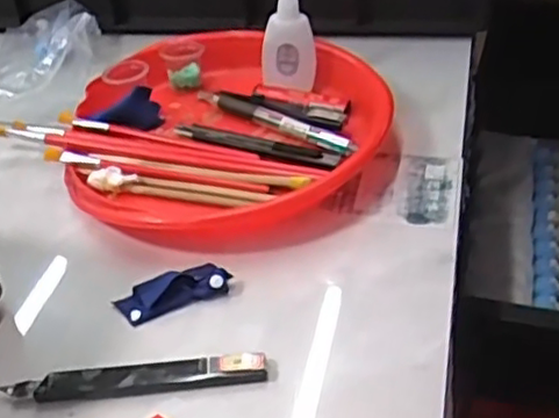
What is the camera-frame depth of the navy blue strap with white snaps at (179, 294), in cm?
43.5
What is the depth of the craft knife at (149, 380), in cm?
38.6
